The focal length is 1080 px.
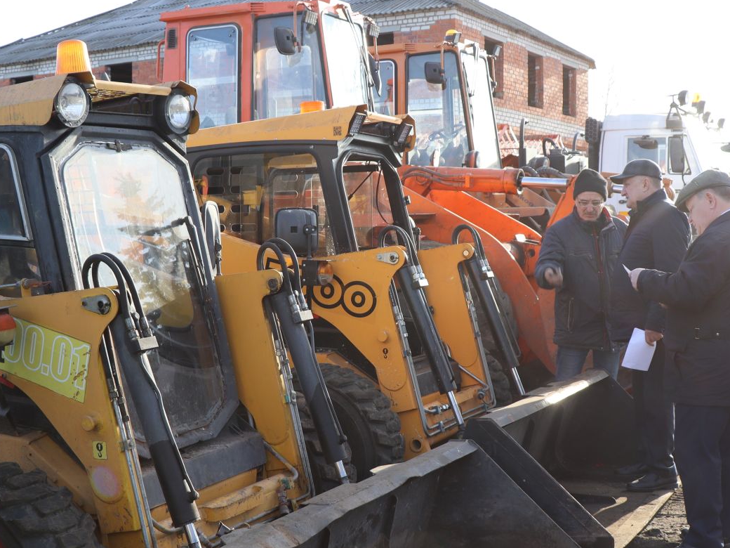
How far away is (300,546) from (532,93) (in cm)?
2975

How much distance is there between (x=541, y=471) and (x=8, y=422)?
247 centimetres

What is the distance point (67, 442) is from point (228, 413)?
958 mm

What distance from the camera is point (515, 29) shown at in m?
30.2

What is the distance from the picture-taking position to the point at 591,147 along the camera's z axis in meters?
15.5

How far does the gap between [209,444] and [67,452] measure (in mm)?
739

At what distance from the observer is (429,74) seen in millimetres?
10479

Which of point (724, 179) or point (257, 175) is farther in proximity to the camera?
point (257, 175)

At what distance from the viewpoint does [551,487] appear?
5154 millimetres

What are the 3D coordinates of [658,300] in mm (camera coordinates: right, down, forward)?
(1423, 129, 5294)

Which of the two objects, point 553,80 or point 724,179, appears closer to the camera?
point 724,179

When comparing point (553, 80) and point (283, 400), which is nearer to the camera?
point (283, 400)

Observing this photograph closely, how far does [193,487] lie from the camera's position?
392 cm

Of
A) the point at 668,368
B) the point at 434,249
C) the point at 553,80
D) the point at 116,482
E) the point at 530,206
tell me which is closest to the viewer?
the point at 116,482

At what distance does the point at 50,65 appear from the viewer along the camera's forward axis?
29626 millimetres

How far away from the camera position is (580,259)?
708cm

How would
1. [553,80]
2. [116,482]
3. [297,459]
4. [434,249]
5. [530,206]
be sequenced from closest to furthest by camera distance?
[116,482] → [297,459] → [434,249] → [530,206] → [553,80]

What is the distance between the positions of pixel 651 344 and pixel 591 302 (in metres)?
0.80

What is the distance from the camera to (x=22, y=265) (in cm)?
415

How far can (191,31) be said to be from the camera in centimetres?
892

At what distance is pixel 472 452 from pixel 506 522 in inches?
13.8

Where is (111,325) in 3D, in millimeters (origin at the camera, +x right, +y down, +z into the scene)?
(-899, 183, 3817)

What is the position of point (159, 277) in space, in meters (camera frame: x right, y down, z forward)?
(-0.87, 0.02, 4.56)
